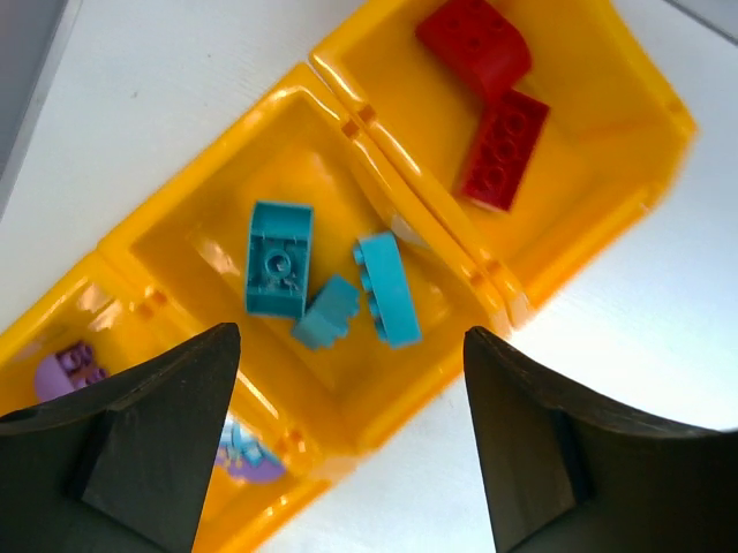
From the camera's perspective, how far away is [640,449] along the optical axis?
0.175ft

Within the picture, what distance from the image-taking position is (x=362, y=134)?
191 mm

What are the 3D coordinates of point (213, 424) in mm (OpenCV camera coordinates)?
(-42, 40, 126)

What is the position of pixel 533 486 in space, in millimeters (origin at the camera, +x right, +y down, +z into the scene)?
(33, 39, 86)

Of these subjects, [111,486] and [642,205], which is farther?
[642,205]

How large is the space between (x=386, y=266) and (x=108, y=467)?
184 mm

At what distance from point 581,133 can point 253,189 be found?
0.194 metres

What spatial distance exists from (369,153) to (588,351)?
21.0cm

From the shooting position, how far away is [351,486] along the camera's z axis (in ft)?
0.990

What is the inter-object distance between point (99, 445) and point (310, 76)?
162 millimetres

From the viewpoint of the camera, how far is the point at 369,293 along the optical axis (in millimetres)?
258

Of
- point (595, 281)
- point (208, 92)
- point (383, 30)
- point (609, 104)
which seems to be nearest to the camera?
point (383, 30)

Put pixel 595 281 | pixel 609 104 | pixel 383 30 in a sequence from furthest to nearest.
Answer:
pixel 595 281 > pixel 609 104 > pixel 383 30

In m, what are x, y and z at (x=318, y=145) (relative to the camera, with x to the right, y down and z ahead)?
(-0.026, -0.079, 0.259)

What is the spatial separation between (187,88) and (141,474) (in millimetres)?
233

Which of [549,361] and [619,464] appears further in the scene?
[549,361]

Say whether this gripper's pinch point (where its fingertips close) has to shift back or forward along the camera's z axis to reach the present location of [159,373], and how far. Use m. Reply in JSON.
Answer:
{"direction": "back", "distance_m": 0.051}

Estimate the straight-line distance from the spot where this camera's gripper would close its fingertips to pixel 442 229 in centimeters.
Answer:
7.6

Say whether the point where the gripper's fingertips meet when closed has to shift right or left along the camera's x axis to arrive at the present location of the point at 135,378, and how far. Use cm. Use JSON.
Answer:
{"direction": "left", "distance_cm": 4.4}

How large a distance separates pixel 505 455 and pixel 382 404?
0.156 meters

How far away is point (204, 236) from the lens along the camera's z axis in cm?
26.2

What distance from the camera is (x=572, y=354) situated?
0.300 m

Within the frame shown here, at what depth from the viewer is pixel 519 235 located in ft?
0.924

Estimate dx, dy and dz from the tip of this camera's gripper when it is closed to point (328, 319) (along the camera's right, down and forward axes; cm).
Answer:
(-1.4, 0.2, 8.8)

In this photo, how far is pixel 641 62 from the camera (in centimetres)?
20.1

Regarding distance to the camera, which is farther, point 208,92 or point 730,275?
point 730,275

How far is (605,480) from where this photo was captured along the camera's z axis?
61 mm
